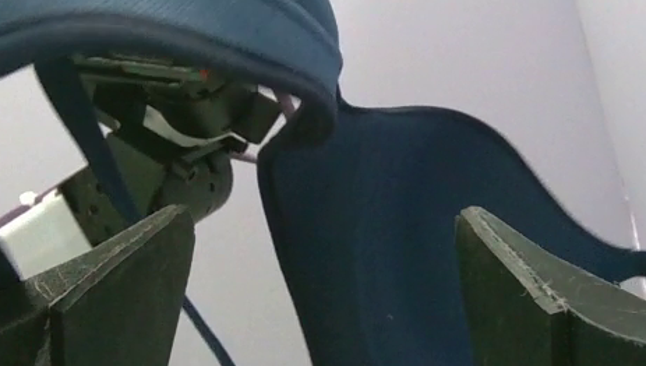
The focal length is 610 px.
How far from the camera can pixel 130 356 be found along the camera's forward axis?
111 millimetres

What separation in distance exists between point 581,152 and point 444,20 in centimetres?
28.7

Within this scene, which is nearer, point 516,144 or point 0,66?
point 0,66

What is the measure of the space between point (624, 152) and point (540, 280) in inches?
34.40

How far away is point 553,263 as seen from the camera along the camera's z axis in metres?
0.100

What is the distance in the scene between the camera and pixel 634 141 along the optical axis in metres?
0.836

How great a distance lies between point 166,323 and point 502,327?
0.070 meters

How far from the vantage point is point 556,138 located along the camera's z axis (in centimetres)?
86.9

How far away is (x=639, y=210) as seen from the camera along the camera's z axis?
34.53 inches

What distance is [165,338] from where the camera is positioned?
0.131 m

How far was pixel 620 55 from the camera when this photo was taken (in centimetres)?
79.8

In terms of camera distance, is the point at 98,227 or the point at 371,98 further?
the point at 371,98

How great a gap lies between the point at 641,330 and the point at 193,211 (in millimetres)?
282

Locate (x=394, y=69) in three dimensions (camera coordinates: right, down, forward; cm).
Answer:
(9.7, -15.4, 81.0)

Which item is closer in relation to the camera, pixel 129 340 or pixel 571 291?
pixel 571 291

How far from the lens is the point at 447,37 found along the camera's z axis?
0.819 meters

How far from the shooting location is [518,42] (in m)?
0.839

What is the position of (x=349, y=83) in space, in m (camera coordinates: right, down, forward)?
(0.036, -0.133, 0.800)

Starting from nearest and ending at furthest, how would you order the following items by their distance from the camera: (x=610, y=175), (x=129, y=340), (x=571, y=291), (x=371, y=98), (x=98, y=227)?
(x=571, y=291) → (x=129, y=340) → (x=98, y=227) → (x=371, y=98) → (x=610, y=175)

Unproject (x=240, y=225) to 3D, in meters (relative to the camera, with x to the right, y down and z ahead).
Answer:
(-0.105, 0.054, 0.791)

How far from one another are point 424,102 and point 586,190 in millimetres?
289

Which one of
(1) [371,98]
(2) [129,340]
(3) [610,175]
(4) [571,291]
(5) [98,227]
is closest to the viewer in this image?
(4) [571,291]

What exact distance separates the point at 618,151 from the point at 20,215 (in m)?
0.809
